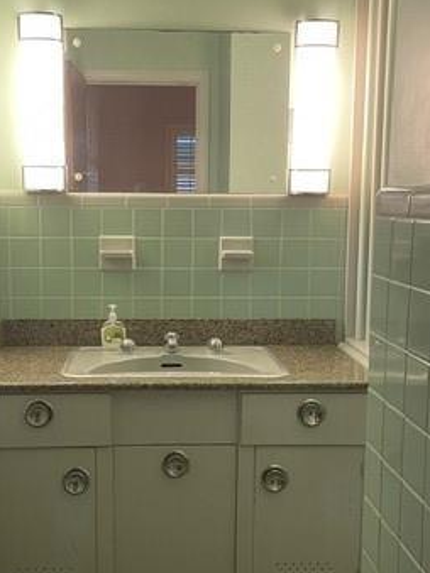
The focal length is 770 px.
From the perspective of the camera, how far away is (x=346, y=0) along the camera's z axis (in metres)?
2.65

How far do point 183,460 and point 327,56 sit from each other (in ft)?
4.65

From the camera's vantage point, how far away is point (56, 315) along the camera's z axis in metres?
2.68

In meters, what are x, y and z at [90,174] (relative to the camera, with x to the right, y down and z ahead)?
(-0.43, -0.38, 2.63)

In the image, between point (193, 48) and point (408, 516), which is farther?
point (193, 48)

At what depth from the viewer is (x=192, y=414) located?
226 cm

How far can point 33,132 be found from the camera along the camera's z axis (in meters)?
2.57

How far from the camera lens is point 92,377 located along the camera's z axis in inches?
88.5

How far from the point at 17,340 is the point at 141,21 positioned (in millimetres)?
1168

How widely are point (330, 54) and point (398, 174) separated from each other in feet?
4.70

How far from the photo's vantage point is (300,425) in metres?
2.28

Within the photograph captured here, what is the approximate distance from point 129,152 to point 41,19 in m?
0.51

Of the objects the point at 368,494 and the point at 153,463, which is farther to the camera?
the point at 153,463

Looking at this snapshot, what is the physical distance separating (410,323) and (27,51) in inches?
70.9

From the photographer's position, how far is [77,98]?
8.51ft

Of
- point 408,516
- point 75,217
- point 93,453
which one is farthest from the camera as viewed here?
point 75,217

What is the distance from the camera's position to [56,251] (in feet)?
8.71

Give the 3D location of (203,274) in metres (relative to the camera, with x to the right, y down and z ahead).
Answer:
(-0.04, -0.04, 2.71)

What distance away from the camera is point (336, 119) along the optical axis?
106 inches

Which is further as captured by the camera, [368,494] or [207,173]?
[207,173]

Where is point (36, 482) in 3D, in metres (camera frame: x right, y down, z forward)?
(-0.53, 0.58, 2.24)

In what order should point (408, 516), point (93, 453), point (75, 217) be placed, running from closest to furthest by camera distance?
point (408, 516)
point (93, 453)
point (75, 217)

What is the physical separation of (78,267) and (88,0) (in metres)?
0.89
